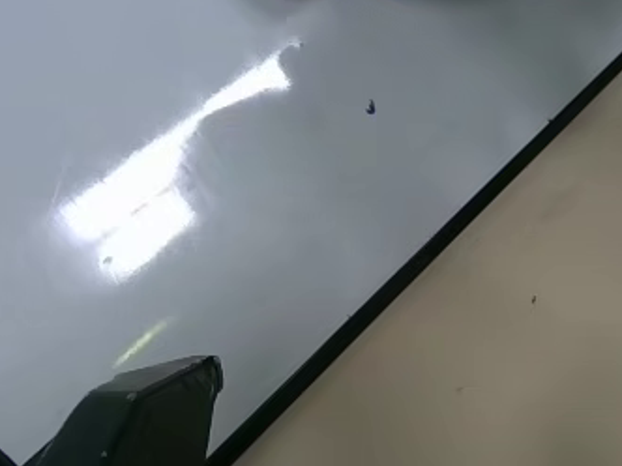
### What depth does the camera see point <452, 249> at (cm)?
around 20.1 cm

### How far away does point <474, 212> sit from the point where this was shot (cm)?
around 20.3 cm

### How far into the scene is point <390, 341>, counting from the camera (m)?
around 0.184 m

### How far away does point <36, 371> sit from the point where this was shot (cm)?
around 14.8 cm

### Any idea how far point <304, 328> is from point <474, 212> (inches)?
around 2.4 in

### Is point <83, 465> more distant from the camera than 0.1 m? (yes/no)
no

